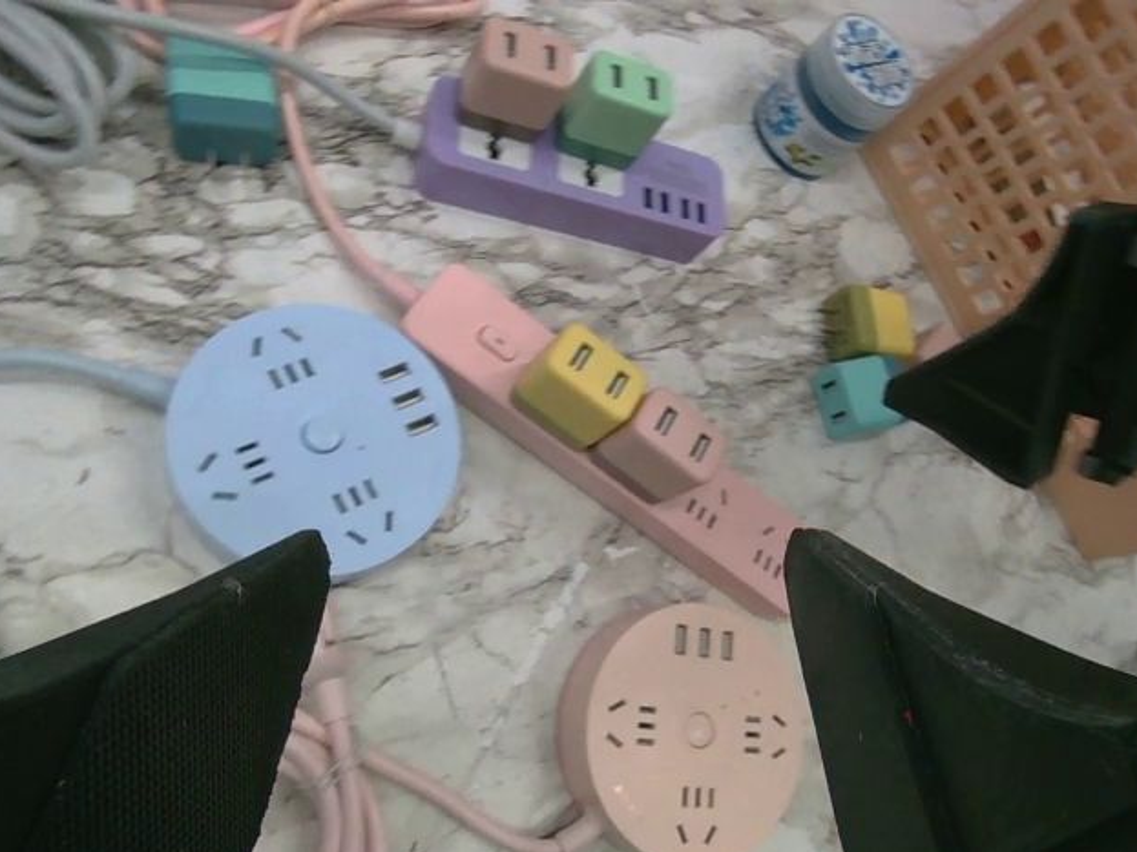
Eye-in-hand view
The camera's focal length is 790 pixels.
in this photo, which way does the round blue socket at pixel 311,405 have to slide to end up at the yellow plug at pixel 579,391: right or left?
right
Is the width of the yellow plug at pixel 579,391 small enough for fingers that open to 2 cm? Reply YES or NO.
NO
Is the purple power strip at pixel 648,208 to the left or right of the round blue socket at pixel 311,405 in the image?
right
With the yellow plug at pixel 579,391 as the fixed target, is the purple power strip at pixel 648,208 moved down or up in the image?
down
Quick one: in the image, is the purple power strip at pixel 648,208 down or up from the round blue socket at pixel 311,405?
up
